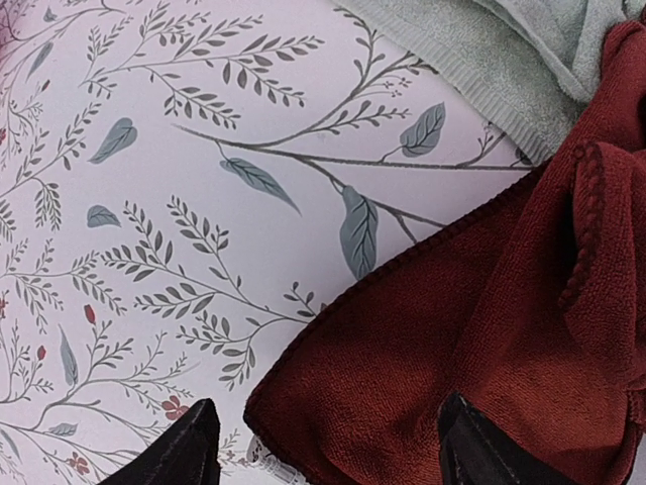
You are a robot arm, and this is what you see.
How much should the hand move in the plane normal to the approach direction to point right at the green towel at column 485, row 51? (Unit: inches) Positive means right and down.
(+3.0, -4.4)
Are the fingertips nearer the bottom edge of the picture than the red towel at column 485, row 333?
yes
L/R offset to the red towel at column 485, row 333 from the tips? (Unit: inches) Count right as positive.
+2.1
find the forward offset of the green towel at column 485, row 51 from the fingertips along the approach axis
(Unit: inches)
3.8
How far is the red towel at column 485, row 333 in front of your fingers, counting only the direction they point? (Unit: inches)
0.8
